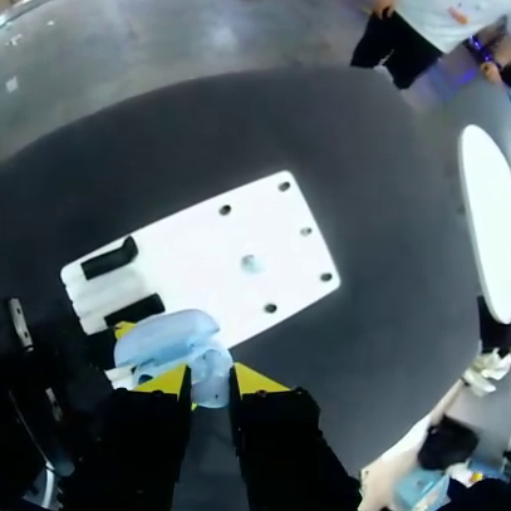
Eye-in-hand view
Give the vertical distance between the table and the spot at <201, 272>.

~0.0 cm

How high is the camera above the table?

~28.7 cm

